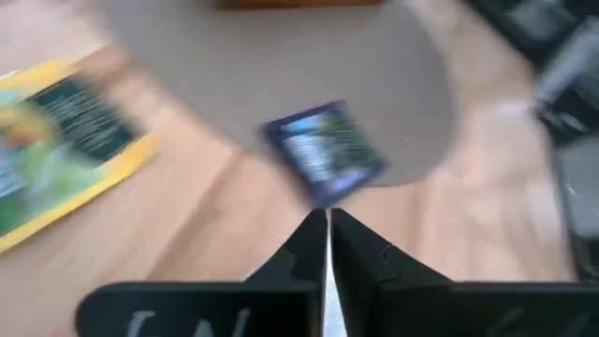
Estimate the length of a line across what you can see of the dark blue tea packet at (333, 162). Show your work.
True size ≈ 6.4 cm
Endpoints: (299, 112), (353, 190)
Apparent size = √((353 - 299)² + (190 - 112)²) = 95 px
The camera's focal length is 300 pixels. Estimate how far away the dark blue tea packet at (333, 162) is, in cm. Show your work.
Depth = focal length · true size / apparent size = 300 · 6.4 / 95 = 20.2 cm
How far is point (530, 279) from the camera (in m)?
0.266
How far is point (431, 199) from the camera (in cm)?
24.6
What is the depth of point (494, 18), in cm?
54.5
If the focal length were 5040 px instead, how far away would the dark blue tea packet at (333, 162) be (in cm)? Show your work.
Depth = focal length · true size / apparent size = 5040 · 6.4 / 95 = 339.5 cm
